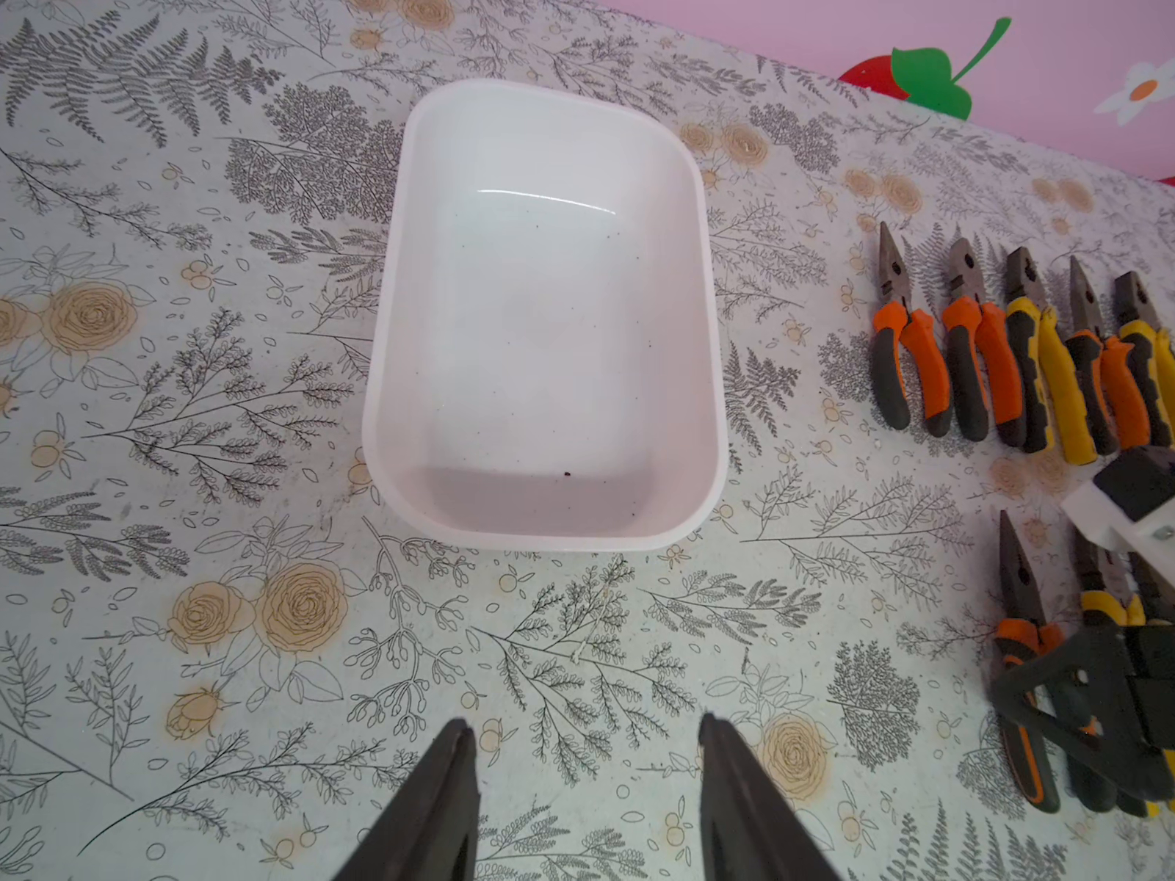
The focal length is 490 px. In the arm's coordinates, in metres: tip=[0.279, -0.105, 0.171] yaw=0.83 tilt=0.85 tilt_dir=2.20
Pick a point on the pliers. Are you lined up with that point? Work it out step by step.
Pliers: pixel (901, 325)
Spot straight below the gripper: (534, 688)
Offset right in the picture ≈ 0.237 m
Offset up in the picture ≈ 0.209 m
Picture right, in the arm's axes = (cos(yaw), sin(yaw)) = (cos(0.83), sin(0.83)) = (0.675, 0.738)
Picture up, in the arm's axes = (-sin(yaw), cos(yaw)) = (-0.738, 0.675)
Move = offset right * picture right + offset up * picture up = 0.237 * (0.675, 0.738) + 0.209 * (-0.738, 0.675) = (0.006, 0.316) m
Goal = tip + move = (0.279, -0.105) + (0.006, 0.316) = (0.285, 0.211) m
Length of the move = sqrt(0.006^2 + 0.316^2) = 0.316 m
Lined up (within 0.02 m)? 0.316 >= 0.02, so no
